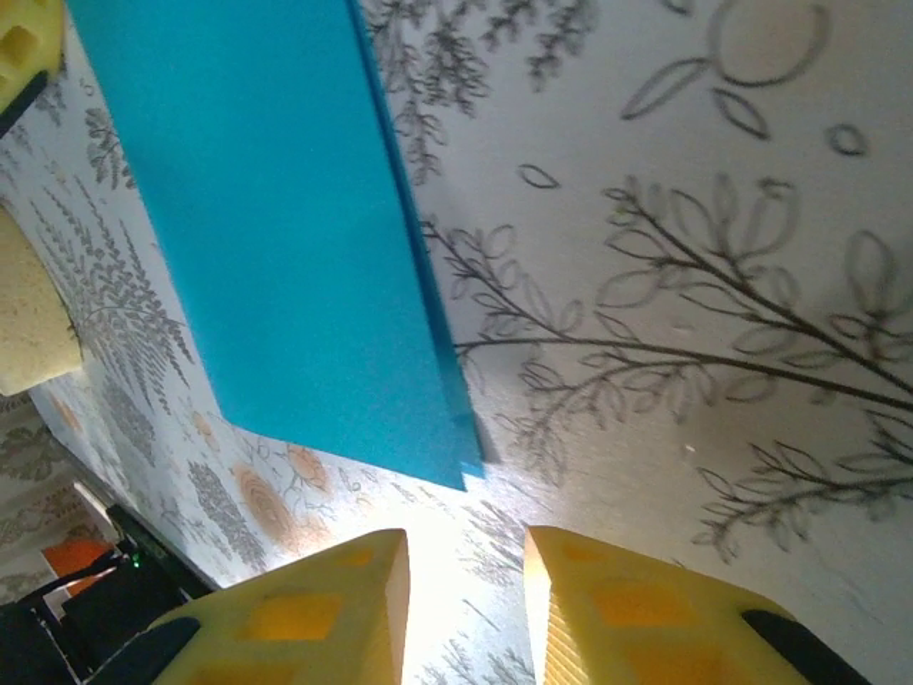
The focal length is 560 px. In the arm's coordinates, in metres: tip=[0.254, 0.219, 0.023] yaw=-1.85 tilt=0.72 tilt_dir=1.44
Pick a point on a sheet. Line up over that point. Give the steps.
Sheet: pixel (271, 214)
Spot straight below the gripper: (516, 505)
Gap right in the image ≈ -0.061 m
Gap up in the image ≈ 0.044 m
Image right, in the arm's axes = (cos(yaw), sin(yaw)) = (cos(-1.85), sin(-1.85)) = (-0.276, -0.961)
Image up, in the arm's axes = (-sin(yaw), cos(yaw)) = (0.961, -0.276)
Move = gap right * image right + gap up * image up = -0.061 * (-0.276, -0.961) + 0.044 * (0.961, -0.276) = (0.059, 0.046) m
New position = tip + move = (0.254, 0.219) + (0.059, 0.046) = (0.313, 0.265) m
Distance to move = sqrt(0.059^2 + 0.046^2) = 0.075 m
Already lined up (within 0.02 m)? 0.075 >= 0.02, so no
